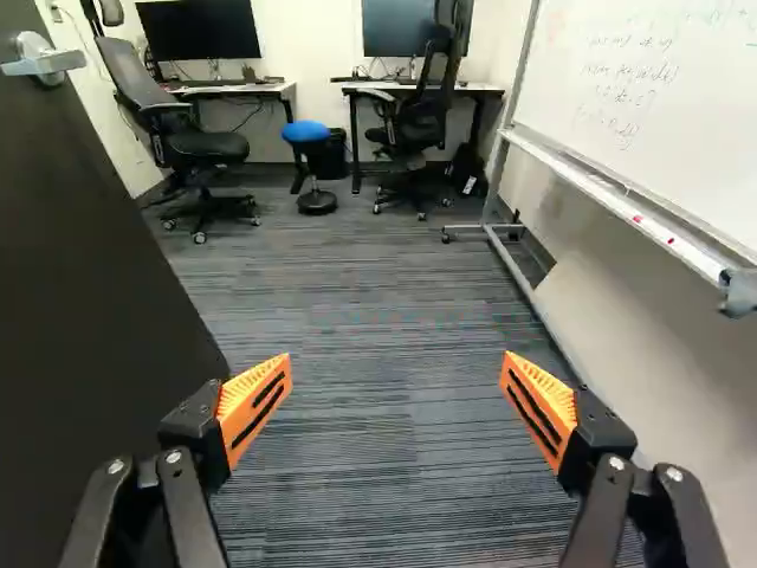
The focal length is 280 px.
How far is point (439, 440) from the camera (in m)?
0.955
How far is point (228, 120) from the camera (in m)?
2.615
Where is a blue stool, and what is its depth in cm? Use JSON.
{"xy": [309, 136], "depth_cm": 182.9}
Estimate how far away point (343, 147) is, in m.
2.706
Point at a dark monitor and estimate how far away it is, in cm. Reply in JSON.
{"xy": [182, 28], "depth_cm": 199.7}
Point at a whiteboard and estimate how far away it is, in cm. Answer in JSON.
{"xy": [640, 85], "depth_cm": 74.7}
